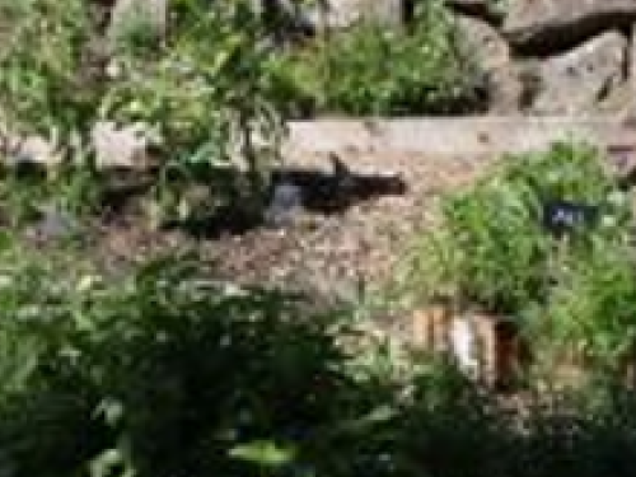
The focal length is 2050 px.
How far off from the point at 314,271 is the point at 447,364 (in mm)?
2852

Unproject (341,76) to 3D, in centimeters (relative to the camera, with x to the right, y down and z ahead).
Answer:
(12, -83, 1058)

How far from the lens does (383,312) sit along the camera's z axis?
6.53m

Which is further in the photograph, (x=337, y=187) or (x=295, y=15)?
(x=295, y=15)

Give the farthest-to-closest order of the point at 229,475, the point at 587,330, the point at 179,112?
1. the point at 179,112
2. the point at 587,330
3. the point at 229,475

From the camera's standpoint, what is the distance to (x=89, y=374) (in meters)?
4.26

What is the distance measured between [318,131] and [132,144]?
1048 mm

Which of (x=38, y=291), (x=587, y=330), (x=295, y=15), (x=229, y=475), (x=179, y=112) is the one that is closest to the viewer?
(x=229, y=475)

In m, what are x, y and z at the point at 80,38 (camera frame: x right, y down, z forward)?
(-1.12, -0.94, 9.66)

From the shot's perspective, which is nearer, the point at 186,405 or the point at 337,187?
the point at 186,405

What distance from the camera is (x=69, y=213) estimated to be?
815cm

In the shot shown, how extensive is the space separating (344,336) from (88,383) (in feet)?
3.58

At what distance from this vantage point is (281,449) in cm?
400

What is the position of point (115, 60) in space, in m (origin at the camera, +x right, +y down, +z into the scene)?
(-1.01, -0.88, 10.15)

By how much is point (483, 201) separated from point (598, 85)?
4.34 m

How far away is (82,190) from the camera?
8.31 m

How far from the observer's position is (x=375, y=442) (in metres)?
4.14

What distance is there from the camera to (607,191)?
6.70 meters

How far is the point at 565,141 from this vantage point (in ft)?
26.2

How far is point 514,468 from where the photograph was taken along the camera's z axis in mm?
4390

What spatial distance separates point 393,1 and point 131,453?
7.67 metres

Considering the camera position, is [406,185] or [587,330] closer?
[587,330]

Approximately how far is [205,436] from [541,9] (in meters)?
7.22
